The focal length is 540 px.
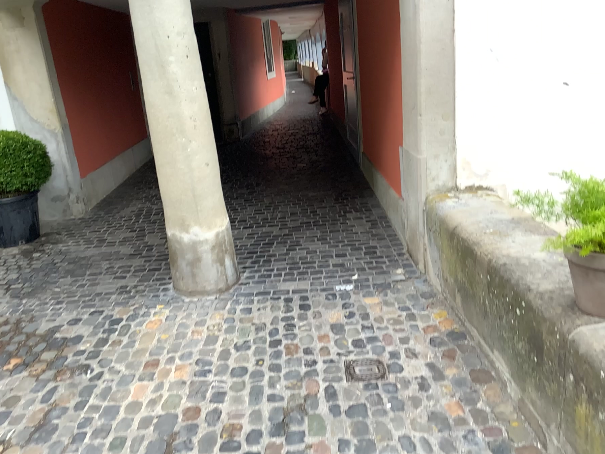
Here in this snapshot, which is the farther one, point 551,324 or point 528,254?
point 528,254

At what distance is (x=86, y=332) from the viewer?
3274mm

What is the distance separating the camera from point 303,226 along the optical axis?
488 centimetres

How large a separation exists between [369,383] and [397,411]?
24 cm

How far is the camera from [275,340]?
3047 mm

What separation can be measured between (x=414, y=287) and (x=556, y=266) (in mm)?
1291

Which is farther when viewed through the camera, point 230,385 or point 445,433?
point 230,385

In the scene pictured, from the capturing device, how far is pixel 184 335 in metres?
3.16

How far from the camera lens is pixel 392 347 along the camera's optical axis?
2.89 meters

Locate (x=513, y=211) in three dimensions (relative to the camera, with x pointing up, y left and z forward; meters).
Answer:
(0.09, -1.22, 3.12)

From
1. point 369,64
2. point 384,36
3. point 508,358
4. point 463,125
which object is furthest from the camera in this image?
point 369,64

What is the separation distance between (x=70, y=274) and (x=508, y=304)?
3353 millimetres

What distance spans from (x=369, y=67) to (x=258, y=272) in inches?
89.1

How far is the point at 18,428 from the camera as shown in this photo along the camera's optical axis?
2433 mm

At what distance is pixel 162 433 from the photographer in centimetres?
234

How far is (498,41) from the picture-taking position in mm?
3073

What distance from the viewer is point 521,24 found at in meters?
3.04

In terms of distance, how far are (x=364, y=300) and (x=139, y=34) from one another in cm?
209

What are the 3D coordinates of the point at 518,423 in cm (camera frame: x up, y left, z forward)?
(-78, -86, 216)

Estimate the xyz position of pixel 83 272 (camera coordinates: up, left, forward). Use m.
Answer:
(-0.36, 1.74, 4.25)

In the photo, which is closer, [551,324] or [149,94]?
[551,324]

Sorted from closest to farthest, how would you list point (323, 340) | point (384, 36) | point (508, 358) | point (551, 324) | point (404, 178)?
point (551, 324)
point (508, 358)
point (323, 340)
point (404, 178)
point (384, 36)

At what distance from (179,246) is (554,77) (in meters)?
2.46
